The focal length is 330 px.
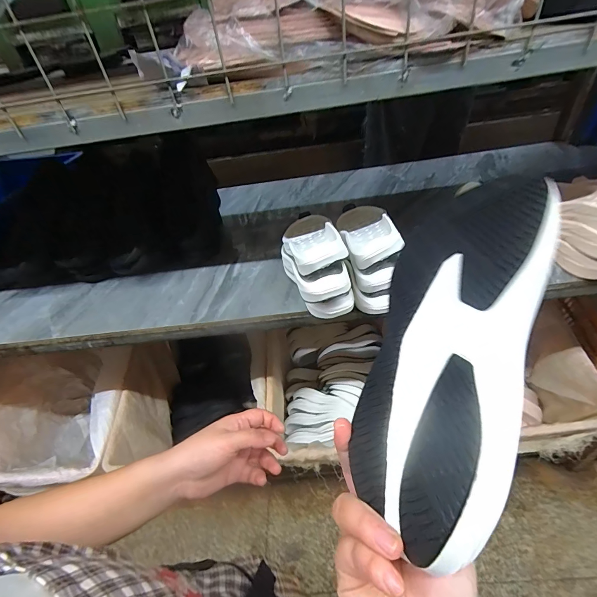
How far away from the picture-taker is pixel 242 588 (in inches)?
15.62

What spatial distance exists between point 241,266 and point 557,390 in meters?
1.008

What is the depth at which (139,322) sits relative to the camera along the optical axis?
26.91 inches

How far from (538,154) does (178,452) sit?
1.190 m

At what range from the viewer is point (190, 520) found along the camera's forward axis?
1.249m

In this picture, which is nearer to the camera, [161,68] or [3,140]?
[161,68]

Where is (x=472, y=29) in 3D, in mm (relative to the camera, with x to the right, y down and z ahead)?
(187, -289, 355)

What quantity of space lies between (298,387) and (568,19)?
1.191m

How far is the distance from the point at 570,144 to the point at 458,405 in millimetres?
1254

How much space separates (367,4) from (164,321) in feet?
1.946

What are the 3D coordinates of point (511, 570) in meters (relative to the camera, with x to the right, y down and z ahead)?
(0.677, 0.863, 1.049)

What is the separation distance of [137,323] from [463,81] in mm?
676

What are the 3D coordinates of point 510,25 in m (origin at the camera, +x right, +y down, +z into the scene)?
(0.233, -0.299, 0.362)

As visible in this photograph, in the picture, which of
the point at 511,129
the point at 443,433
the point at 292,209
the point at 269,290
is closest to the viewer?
the point at 443,433

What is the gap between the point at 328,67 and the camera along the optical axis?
38.1 cm

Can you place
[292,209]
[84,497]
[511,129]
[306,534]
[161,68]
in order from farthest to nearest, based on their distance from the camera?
[511,129] → [306,534] → [292,209] → [161,68] → [84,497]

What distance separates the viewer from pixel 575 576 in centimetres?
100.9

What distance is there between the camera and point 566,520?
3.650ft

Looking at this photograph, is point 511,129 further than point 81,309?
Yes

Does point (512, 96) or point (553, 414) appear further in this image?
point (512, 96)

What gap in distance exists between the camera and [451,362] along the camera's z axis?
0.199 metres

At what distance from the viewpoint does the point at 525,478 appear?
48.88 inches

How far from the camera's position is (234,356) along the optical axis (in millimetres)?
1400
